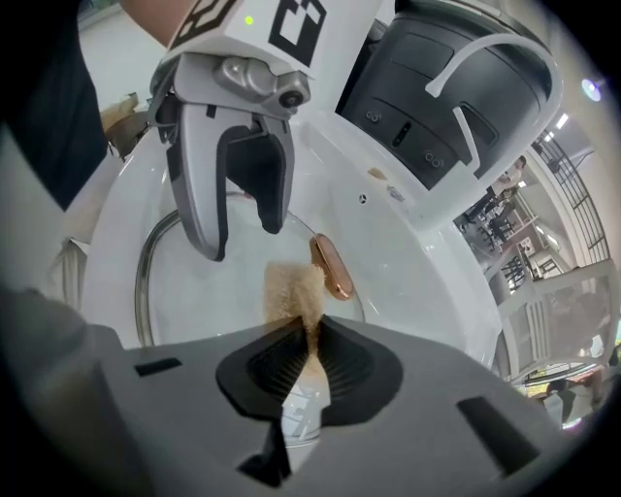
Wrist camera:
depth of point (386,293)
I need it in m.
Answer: approx. 0.248 meters
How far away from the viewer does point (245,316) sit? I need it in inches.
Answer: approx. 8.4 inches
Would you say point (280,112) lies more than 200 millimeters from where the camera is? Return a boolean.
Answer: false
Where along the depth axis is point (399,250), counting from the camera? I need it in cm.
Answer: approx. 22.1 centimeters
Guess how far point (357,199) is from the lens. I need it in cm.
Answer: approx. 27.2 centimeters
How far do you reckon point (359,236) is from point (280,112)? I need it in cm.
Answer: approx. 24.1 centimeters
